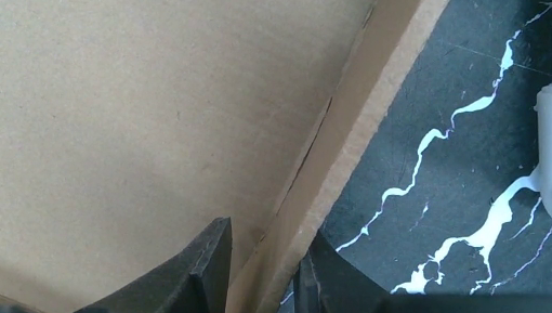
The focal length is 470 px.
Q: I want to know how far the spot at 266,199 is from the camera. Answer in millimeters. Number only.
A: 163
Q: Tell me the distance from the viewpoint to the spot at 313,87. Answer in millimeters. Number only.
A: 155
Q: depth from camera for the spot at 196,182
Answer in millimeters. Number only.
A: 162
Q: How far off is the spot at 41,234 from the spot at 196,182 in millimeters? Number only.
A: 59
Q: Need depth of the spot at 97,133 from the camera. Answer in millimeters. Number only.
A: 159
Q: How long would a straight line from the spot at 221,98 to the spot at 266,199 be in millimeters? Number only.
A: 38
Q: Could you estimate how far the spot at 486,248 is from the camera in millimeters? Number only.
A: 168
